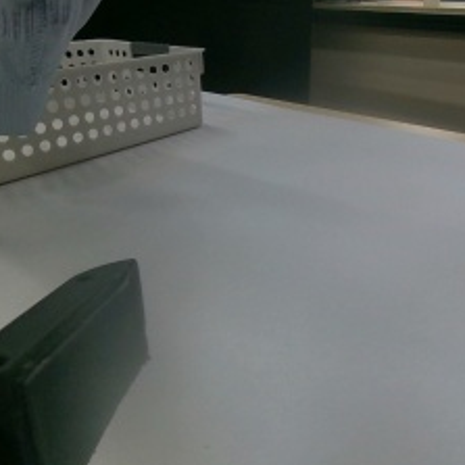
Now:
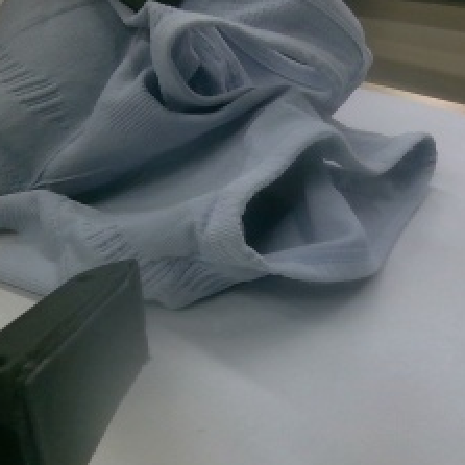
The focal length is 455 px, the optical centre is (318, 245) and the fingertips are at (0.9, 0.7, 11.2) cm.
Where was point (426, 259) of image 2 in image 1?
[415, 271]
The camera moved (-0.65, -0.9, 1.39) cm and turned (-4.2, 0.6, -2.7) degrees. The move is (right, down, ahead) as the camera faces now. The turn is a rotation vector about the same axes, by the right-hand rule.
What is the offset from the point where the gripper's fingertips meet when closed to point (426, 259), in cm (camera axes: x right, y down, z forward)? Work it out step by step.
In image 1: (415, 271)
Lens distortion: small
Without the rotation = (415, 271) rotated by (4.2, -0.6, 2.7) degrees = (409, 242)
Disparity in x = 409 - 426 = -17 px
Pixels from centre = 409 - 318 = 91 px
Depth = (focal length × move right - pixels from centre × move ahead) / disparity = (455 × (-0.65) - 91 × 1.39) / (-17) = (-295.75 - 126.49) / (-17) = -422.24 / (-17) = 24.8 cm
Right of the camera = (x - centre x) × depth / focal length = (426 - 318) × 24.8 / 455 = 5.9 cm
Down from the camera = (y - centre y) × depth / focal length = (259 - 245) × 24.8 / 455 = 0.8 cm
From the fingertips = (right, down, depth) - fingertips = (5.9, 0.8, 24.8) - (0.9, 0.7, 11.2) = (5.0, 0.1, 13.6) cm
Would the fingertips close on that exact spot? no
